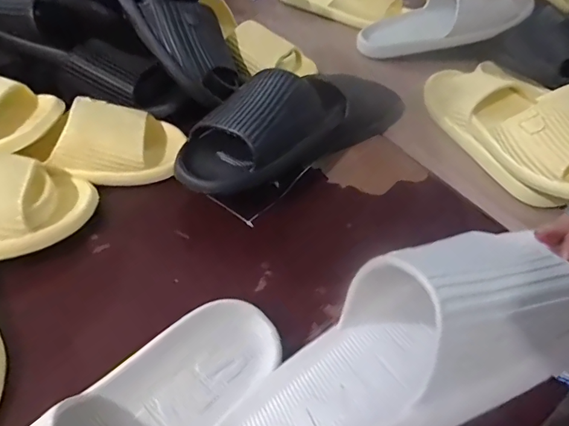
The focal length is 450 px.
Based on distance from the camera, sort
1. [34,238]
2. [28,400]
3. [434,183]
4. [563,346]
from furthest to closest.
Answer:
[434,183] > [34,238] > [28,400] > [563,346]

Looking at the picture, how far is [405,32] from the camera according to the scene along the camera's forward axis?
0.646m

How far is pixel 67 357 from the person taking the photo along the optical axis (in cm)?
35.0

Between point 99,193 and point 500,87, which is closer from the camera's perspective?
point 99,193

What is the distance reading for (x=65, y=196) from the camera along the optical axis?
1.404ft

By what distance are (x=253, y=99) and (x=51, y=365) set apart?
274mm

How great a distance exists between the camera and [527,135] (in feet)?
1.486

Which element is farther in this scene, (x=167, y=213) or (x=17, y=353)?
(x=167, y=213)

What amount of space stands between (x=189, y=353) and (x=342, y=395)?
118 mm

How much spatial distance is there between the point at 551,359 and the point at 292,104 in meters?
0.290

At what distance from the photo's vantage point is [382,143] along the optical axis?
550 millimetres

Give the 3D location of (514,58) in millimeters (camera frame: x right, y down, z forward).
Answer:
(329, -221, 615)

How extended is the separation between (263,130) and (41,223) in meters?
0.207

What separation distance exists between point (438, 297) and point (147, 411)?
20.4cm

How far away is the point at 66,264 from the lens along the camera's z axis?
1.307 ft

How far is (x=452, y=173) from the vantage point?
0.518 m

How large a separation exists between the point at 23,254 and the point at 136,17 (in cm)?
27.4

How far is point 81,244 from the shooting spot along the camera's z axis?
41.4cm

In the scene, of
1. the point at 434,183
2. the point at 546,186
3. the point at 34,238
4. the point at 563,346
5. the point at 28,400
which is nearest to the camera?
the point at 563,346

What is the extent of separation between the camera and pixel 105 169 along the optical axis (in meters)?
0.449

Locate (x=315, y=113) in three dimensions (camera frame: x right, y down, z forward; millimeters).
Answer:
(31, -100, 441)

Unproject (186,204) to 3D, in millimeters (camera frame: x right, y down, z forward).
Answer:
(-98, -10, 453)

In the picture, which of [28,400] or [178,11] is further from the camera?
[178,11]
